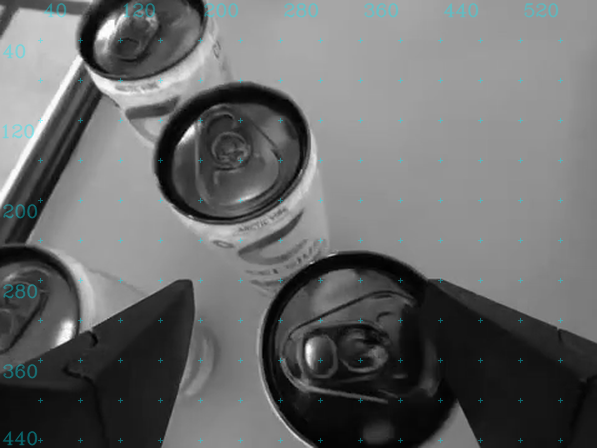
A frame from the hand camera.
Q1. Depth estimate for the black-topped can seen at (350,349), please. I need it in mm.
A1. 110 mm

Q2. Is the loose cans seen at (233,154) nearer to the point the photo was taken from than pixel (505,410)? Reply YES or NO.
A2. NO

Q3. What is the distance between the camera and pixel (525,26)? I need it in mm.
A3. 346 mm

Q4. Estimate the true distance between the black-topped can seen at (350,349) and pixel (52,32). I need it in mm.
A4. 1924 mm

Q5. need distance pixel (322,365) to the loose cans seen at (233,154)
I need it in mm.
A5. 74 mm

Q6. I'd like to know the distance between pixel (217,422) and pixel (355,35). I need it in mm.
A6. 325 mm

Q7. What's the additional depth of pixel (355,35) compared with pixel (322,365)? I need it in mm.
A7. 248 mm

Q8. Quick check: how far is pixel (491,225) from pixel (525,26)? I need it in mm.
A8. 186 mm

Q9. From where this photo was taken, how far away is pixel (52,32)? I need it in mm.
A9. 1544 mm

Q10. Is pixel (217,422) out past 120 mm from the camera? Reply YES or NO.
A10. YES

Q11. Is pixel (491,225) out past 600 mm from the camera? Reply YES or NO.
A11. NO

